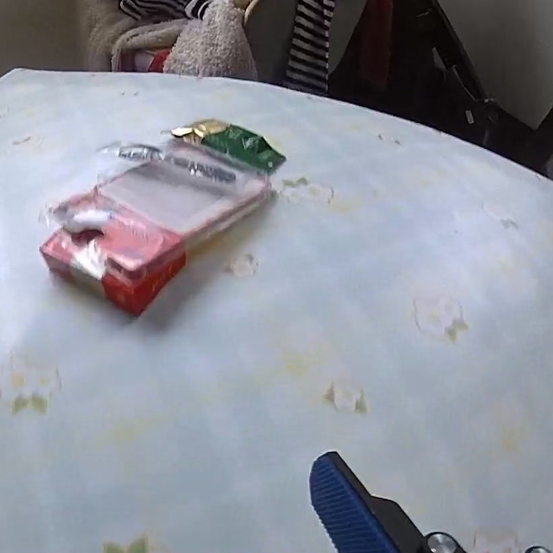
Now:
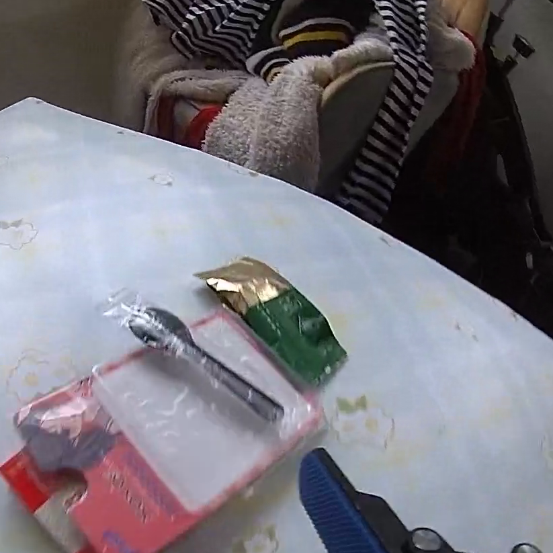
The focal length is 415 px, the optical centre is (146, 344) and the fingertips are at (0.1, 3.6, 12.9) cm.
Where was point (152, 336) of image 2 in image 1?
[137, 156]
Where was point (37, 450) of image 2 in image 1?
[69, 225]
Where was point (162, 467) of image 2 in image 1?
[155, 215]
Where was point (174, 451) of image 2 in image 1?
[162, 208]
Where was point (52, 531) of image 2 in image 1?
[84, 267]
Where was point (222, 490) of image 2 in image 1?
[200, 222]
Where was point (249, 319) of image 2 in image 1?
[204, 143]
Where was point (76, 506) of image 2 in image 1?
[99, 247]
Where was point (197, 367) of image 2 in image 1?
[172, 168]
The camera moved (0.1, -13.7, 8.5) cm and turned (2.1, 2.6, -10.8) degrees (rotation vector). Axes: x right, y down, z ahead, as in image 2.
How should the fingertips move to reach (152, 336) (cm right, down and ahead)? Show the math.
Match in image 1: (137, 156)
Lens distortion: too large to triangulate
Depth ≈ 23.3 cm
Right of the camera = (x − centre x) × depth ÷ focal length = (152 − 146) × 23.3 ÷ 415 = 0.3 cm
Down from the camera = (y − centre y) × depth ÷ focal length = (336 − 344) × 23.3 ÷ 415 = -0.4 cm
From the fingertips = (right, down, depth) − fingertips = (0.3, -0.4, 23.3) − (0.1, 3.6, 12.9) = (0.2, -4.0, 10.4) cm
Between the fingers? no
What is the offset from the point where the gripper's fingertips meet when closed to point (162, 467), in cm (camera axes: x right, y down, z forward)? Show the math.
Match in image 1: (155, 215)
Lens distortion: small
With the camera's turn undone = (155, 215) rotated by (-2.1, -2.6, 10.8) degrees = (159, 234)
Disparity in y = 234 − 467 = -233 px
Pixels from centre = 234 − 344 = -110 px
Depth = (focal length × move down − pixels from centre × move ahead) ÷ disparity = (415 × (-13.7) − (-110) × 8.5) ÷ (-233) = (-5685.5 − (-935)) ÷ (-233) = -4750.5 ÷ (-233) = 20.4 cm
Right of the camera ≈ 0.8 cm
Down from the camera ≈ 6.3 cm
From the fingertips = (right, down, depth) − fingertips = (0.8, 6.3, 20.4) − (0.1, 3.6, 12.9) = (0.7, 2.7, 7.5) cm
Between the fingers? no
